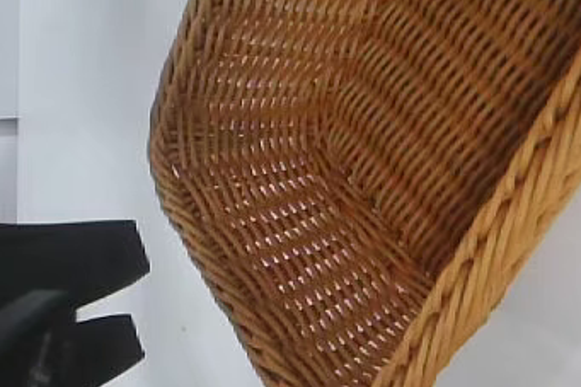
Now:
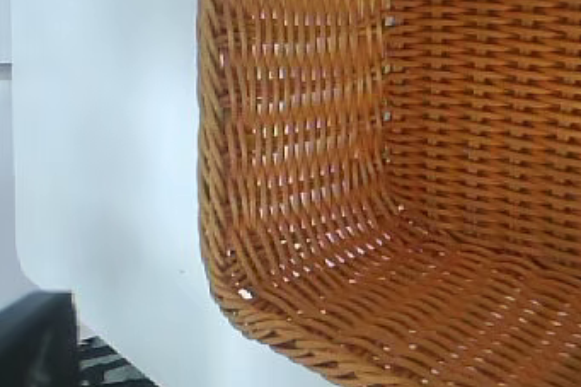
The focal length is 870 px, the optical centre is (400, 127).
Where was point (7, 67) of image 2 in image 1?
[14, 121]
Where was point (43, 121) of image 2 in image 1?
[50, 177]
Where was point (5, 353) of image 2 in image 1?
on the gripper
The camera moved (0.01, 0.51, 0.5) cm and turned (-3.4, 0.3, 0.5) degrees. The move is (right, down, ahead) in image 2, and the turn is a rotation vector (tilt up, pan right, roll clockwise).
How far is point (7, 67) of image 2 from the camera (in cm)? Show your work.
In image 1: (14, 121)
Lens distortion: small
With the camera's turn undone = (14, 121) rotated by (3.4, -0.3, -0.5) degrees = (7, 73)
Disparity in y = 73 - 67 = 6 px, too small to triangulate
Depth by eye ≈ 78.5 cm
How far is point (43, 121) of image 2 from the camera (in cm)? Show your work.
In image 1: (50, 177)
Lens distortion: small
With the camera's turn undone = (50, 177) rotated by (3.4, -0.3, -0.5) degrees = (46, 128)
Disparity in y = 128 - 121 = 7 px, too small to triangulate
Depth by eye ≈ 69.6 cm
